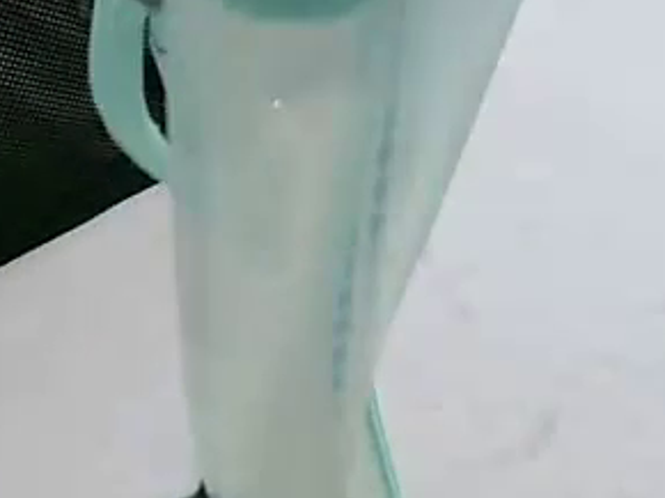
How far does pixel (47, 345) sit from pixel (480, 363)?
Options: 32.4 centimetres | 15.0 centimetres
=> 15.0 centimetres
What's the z-distance of pixel (560, 494) from the camera?
Options: 16.9 centimetres | 39.5 centimetres | 25.9 centimetres
=> 25.9 centimetres
How far off is pixel (576, 405) from whoever took this picture?
Options: 28.0 centimetres | 15.8 centimetres | 5.0 centimetres | 8.9 centimetres
=> 28.0 centimetres
Let me check the distance from pixel (576, 405) to pixel (560, 494).
Options: 3.0 centimetres | 5.1 centimetres | 1.8 centimetres
=> 3.0 centimetres
Pixel (480, 363) or pixel (47, 345), farther from camera?
Options: pixel (480, 363) | pixel (47, 345)
=> pixel (47, 345)
